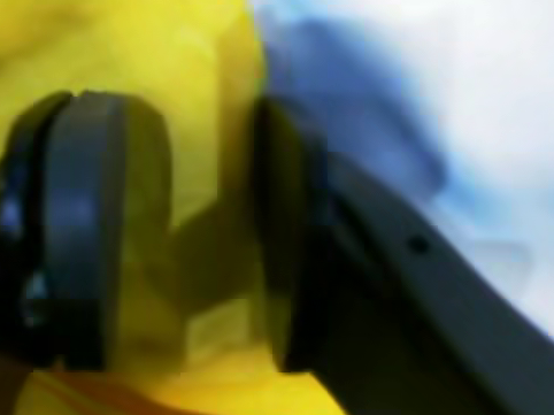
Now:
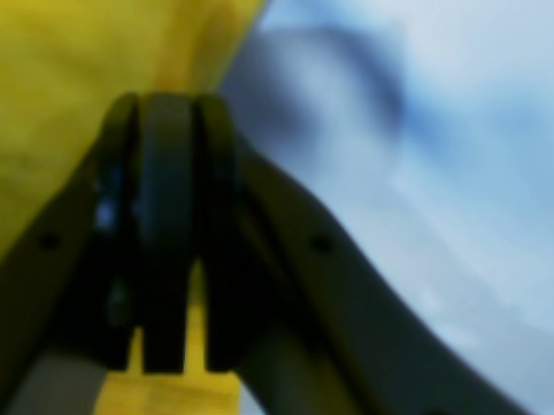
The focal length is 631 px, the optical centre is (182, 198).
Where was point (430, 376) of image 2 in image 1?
on the gripper
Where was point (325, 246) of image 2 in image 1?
on the gripper
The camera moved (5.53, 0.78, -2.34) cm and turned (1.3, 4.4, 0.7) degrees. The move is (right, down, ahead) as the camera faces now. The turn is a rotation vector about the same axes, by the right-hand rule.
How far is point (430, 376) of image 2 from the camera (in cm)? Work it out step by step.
In image 1: it moves with the camera, so can't triangulate
Depth by eye ≈ 6.3 cm
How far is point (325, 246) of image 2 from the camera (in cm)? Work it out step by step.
In image 1: it moves with the camera, so can't triangulate
Depth by eye ≈ 8.3 cm
